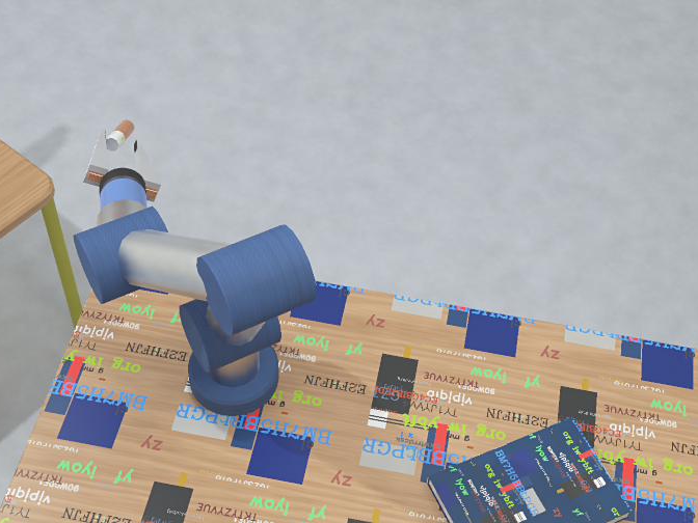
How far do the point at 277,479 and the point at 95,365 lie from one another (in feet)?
0.96

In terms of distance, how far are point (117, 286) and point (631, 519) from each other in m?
0.69

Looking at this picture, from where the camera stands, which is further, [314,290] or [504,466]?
[504,466]

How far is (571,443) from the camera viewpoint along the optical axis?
4.611ft

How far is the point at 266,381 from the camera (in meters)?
1.43

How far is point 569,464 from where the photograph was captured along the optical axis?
4.553 feet

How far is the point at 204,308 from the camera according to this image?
1325 mm

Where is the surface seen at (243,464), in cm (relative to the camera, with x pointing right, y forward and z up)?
(-13.2, 139.2, -25.3)

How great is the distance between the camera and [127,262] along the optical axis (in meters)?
1.27

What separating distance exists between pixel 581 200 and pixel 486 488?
59.34 inches

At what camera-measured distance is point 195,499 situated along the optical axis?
1.36 metres

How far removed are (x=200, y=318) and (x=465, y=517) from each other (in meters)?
0.40

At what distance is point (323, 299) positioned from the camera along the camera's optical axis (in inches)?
61.04

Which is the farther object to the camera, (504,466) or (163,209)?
(163,209)

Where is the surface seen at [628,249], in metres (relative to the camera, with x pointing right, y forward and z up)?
(0.675, 2.661, 0.029)

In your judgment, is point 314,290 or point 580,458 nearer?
point 314,290

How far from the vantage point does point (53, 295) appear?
251.2 centimetres
